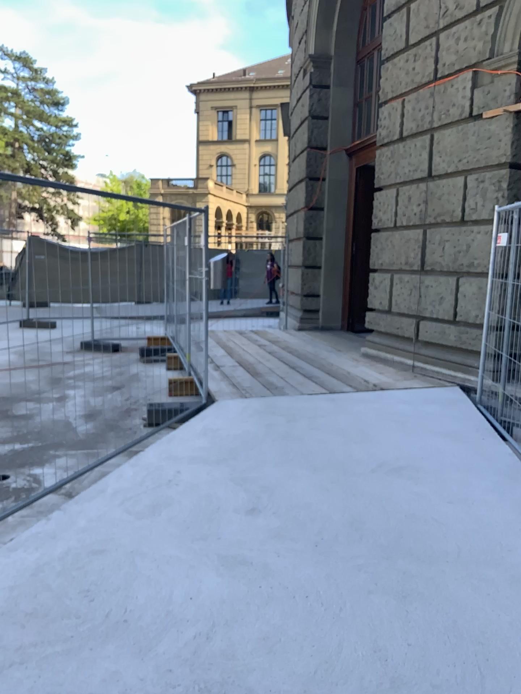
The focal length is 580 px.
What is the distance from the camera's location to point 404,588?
8.34 ft

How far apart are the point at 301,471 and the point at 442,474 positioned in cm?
90

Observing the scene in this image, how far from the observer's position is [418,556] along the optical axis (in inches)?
110

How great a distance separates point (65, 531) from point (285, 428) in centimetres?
202

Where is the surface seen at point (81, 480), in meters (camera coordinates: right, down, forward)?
(-1.22, 0.97, 4.01)

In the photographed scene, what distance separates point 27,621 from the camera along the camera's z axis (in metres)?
2.35

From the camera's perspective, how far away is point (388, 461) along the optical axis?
393cm

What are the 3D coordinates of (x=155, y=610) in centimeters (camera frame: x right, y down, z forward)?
(-43, 112, 241)

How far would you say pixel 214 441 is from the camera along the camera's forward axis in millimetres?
4332

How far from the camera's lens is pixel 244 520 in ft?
10.3

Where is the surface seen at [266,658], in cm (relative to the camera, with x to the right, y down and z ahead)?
(2, 118, 215)

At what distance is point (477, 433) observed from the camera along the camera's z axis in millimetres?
4461

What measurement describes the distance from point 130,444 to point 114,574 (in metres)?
2.18

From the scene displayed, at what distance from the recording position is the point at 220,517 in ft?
10.4

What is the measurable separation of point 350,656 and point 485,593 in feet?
2.37

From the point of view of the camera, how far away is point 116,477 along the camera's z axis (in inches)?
146

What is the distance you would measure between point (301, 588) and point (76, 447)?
9.05ft
